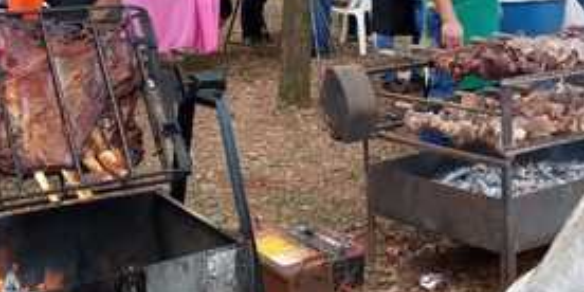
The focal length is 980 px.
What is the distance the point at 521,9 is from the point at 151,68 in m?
3.74

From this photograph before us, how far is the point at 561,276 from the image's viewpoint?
3682mm

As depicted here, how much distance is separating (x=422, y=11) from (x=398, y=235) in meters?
3.96

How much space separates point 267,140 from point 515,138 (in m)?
3.28

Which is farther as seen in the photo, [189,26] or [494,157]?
[189,26]

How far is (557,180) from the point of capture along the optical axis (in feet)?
16.1

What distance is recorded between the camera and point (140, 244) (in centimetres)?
391

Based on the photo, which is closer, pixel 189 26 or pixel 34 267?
pixel 34 267

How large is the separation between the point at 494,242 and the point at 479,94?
93 cm

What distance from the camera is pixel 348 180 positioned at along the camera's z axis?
6431mm

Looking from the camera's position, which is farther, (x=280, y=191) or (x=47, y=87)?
(x=280, y=191)

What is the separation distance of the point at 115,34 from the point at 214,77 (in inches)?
16.5

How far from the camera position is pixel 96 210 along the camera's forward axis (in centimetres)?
389

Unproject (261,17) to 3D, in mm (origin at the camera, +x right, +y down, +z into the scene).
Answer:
(-361, -1507, 11462)

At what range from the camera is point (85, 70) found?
3498mm

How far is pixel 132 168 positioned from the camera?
337 centimetres

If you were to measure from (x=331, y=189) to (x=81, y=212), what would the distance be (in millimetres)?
2646

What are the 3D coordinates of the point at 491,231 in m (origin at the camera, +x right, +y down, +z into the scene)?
(0.88, 0.37, 4.35)

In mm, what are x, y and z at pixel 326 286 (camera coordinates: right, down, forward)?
(158, 639, 4509)

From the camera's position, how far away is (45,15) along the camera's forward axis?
138 inches

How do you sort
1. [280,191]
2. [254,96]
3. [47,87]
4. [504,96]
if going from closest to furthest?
[47,87]
[504,96]
[280,191]
[254,96]

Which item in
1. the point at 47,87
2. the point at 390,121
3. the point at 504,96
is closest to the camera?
the point at 47,87

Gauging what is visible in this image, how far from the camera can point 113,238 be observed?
392 centimetres
